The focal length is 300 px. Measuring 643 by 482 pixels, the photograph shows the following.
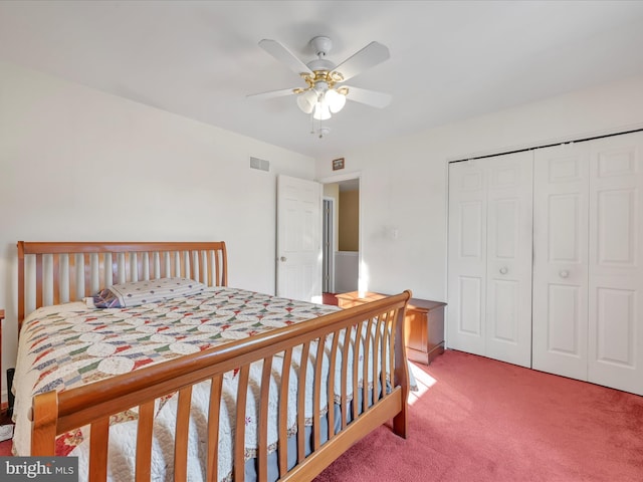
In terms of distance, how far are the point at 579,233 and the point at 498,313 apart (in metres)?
1.00

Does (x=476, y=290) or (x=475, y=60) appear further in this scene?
(x=476, y=290)

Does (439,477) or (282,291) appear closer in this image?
(439,477)

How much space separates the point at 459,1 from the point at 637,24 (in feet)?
3.68

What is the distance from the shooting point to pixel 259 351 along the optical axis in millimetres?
1023

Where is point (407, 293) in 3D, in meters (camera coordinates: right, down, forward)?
(0.52, 0.32, 1.83)

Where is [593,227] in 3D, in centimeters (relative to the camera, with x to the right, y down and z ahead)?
(226, -11, 252)

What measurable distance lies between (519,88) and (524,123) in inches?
17.2

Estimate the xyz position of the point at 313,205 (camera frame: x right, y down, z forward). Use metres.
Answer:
(-0.11, -0.52, 4.44)

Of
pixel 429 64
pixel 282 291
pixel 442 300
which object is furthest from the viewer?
pixel 282 291

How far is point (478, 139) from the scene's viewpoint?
10.3 feet

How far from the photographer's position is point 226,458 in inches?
38.7

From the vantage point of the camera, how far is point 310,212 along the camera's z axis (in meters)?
4.39

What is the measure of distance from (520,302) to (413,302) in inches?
39.0

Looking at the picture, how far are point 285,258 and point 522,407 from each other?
2.84 meters

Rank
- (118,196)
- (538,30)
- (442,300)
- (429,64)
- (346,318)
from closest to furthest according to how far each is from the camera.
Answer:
(346,318), (538,30), (429,64), (118,196), (442,300)

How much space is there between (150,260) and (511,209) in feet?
11.4

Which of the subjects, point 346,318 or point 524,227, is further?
point 524,227

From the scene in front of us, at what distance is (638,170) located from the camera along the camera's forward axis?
234cm

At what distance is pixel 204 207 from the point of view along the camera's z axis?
3322 mm

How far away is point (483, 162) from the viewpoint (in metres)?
3.12

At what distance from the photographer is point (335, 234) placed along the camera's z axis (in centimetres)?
637

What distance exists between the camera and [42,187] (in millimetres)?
2336
